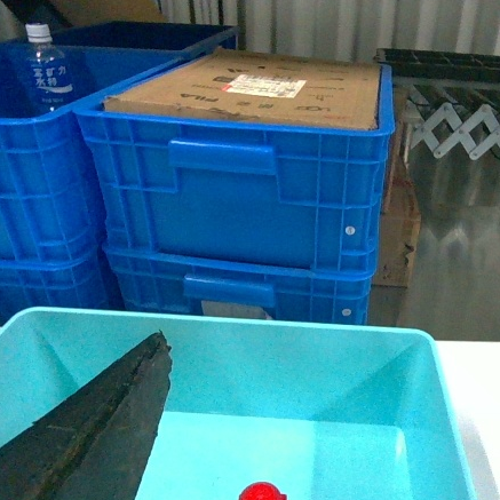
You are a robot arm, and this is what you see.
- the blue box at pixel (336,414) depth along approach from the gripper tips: 19 centimetres.
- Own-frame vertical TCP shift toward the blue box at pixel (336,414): Down.
